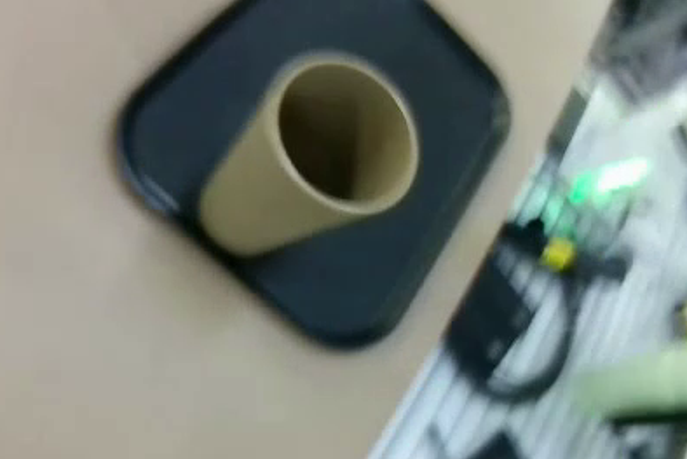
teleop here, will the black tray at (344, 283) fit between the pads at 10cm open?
no
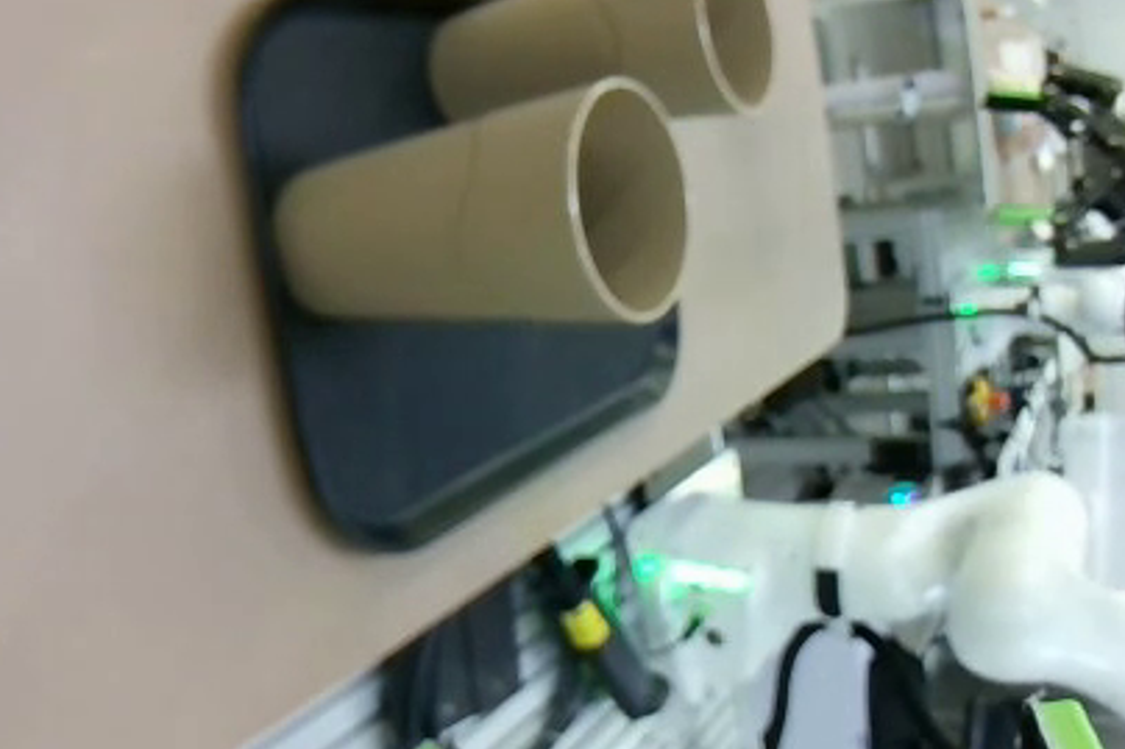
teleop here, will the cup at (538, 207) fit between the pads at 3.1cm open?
no
